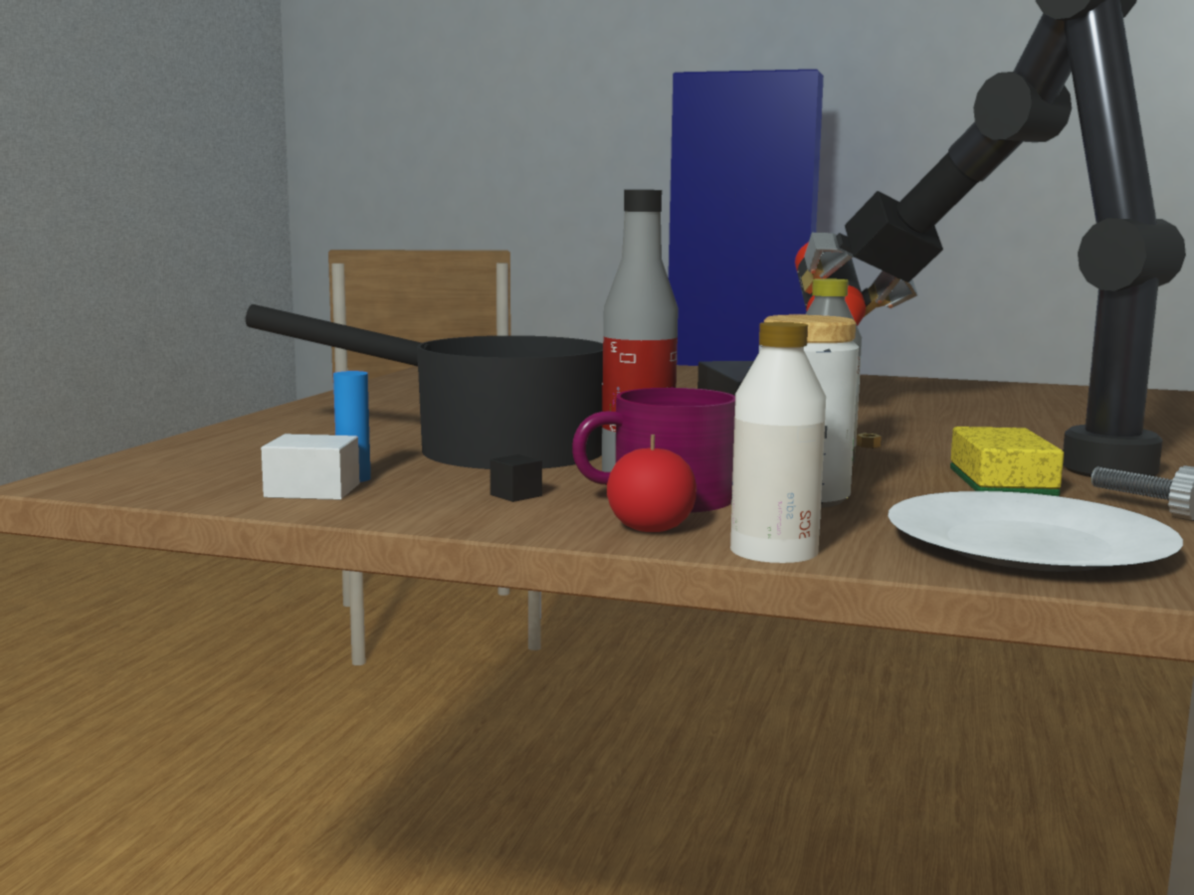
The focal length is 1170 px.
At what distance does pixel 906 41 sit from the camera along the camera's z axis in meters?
3.120

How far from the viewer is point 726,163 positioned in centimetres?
291.6

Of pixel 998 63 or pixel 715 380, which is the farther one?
pixel 998 63

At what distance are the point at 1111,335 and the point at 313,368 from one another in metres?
3.751

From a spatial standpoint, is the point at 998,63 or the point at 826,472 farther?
the point at 998,63

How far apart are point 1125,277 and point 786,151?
2018 millimetres

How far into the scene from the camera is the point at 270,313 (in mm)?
1072

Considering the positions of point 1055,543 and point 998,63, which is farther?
point 998,63

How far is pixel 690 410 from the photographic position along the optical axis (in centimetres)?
83.7

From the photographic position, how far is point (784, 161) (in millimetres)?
2875

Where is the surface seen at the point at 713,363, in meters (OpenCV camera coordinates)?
(0.103, -0.074, 1.036)

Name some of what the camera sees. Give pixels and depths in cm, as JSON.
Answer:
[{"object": "sponge", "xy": [1006, 460], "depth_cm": 90.7}, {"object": "bottle", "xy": [638, 314], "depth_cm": 91.7}]

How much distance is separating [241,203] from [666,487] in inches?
146.07

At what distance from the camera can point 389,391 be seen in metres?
1.390

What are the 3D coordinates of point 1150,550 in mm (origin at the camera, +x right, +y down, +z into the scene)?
(343, 64, 727)

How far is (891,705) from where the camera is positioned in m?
2.300

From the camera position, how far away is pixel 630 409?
2.800 ft

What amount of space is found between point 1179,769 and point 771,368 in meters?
1.723
